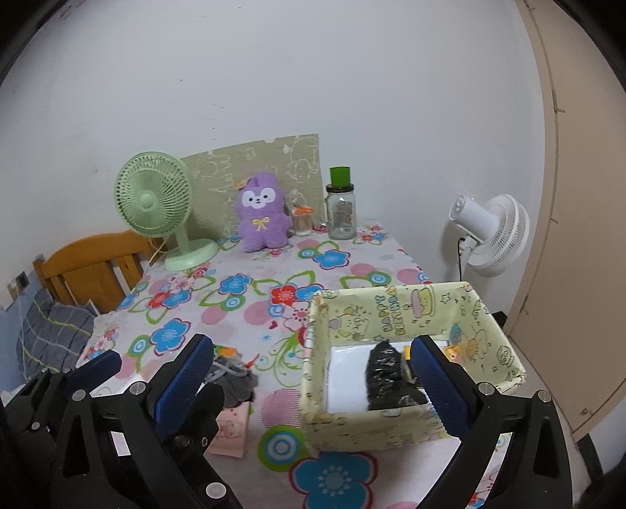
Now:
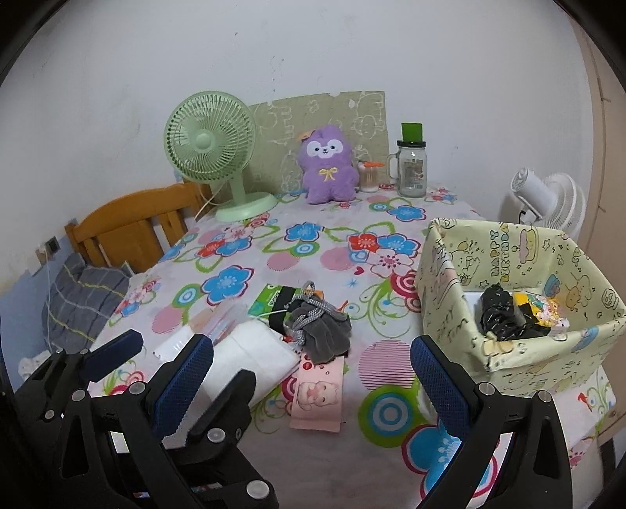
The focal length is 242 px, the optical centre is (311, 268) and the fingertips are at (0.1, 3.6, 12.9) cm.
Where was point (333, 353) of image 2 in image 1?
[237, 400]
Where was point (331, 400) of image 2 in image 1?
[237, 435]
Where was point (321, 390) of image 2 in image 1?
[230, 427]
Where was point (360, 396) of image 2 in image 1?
[260, 432]
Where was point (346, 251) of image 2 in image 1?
[266, 305]
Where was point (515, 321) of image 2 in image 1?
[401, 374]
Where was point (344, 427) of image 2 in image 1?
[246, 455]
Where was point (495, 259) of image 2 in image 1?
[385, 318]
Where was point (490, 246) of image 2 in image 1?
[377, 309]
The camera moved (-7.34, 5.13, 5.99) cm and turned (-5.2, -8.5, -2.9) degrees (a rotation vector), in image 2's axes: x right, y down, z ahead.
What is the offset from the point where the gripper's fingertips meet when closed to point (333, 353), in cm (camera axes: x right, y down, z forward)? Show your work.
Match in image 1: (237, 400)
Lens distortion: too large to triangulate
Estimated depth ≈ 20.1 cm
Right of the camera ≈ 2.0 cm
Down from the camera ≈ 7.4 cm
Offset = (right, down, depth) − fingertips = (2.0, 7.4, 20.1) − (0.1, 3.6, 12.9) = (1.9, 3.8, 7.2) cm
Between the fingers? no
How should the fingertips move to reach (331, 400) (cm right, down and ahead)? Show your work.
Match in image 1: (237, 435)
Lens distortion: too large to triangulate
Estimated depth ≈ 17.6 cm
Right of the camera ≈ 1.7 cm
Down from the camera ≈ 10.8 cm
Offset = (right, down, depth) − fingertips = (1.7, 10.8, 17.6) − (0.1, 3.6, 12.9) = (1.6, 7.2, 4.7) cm
Between the fingers? no
